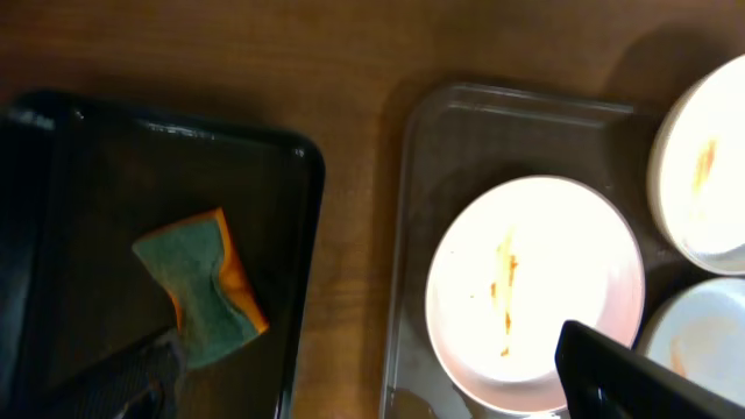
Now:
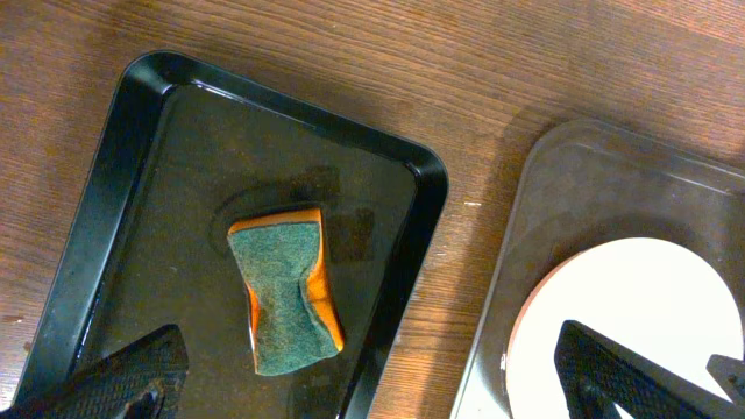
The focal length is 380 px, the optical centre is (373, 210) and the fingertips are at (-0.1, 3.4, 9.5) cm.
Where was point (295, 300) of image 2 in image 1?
[208, 294]
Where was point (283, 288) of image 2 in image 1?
[194, 284]
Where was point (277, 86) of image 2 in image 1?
[158, 106]
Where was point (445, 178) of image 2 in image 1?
[322, 160]
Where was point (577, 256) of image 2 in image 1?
[469, 206]
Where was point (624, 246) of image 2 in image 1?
[510, 189]
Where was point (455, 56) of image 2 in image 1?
[324, 49]
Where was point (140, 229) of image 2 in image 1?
[57, 260]
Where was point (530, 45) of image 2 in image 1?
[391, 27]
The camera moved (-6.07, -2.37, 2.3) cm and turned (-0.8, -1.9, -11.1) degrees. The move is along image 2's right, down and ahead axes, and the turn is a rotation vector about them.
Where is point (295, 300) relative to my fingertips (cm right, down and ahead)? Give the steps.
In image 1: (208, 294)
Lens distortion: small
With the camera's turn undone = (208, 294) rotated by (0.8, 1.9, 11.1) degrees = (211, 256)
Parallax in x = 211 − 295 = -84 px
Pixels from centre = 211 − 373 = -162 px
Depth = (focal length × move right − pixels from centre × move ahead) ÷ parallax = (380 × (-6.07) − (-162) × 2.3) ÷ (-84) = (-2306.6 − (-372.6)) ÷ (-84) = -1934 ÷ (-84) = 23.0 cm
Right of the camera = (x − centre x) × depth ÷ focal length = (295 − 373) × 23.0 ÷ 380 = -4.7 cm
Down from the camera = (y − centre y) × depth ÷ focal length = (300 − 210) × 23.0 ÷ 380 = 5.4 cm
From the fingertips = (right, down, depth) − fingertips = (-4.7, 5.4, 23.0) − (-0.1, 3.4, 9.5) = (-4.6, 2.0, 13.5) cm
Between the fingers? no
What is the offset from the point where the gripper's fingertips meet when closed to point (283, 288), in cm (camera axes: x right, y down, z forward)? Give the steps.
In image 1: (194, 284)
Lens distortion: small
With the camera's turn undone = (194, 284) rotated by (0.8, 1.9, 11.1) degrees = (199, 243)
Parallax in x = 199 − 283 = -84 px
Pixels from centre = 199 − 373 = -174 px
Depth = (focal length × move right − pixels from centre × move ahead) ÷ parallax = (380 × (-6.07) − (-174) × 2.3) ÷ (-84) = (-2306.6 − (-400.2)) ÷ (-84) = -1906.4 ÷ (-84) = 22.7 cm
Right of the camera = (x − centre x) × depth ÷ focal length = (283 − 373) × 22.7 ÷ 380 = -5.4 cm
Down from the camera = (y − centre y) × depth ÷ focal length = (288 − 210) × 22.7 ÷ 380 = 4.7 cm
From the fingertips = (right, down, depth) − fingertips = (-5.4, 4.7, 22.7) − (-0.1, 3.4, 9.5) = (-5.3, 1.3, 13.2) cm
Between the fingers? no
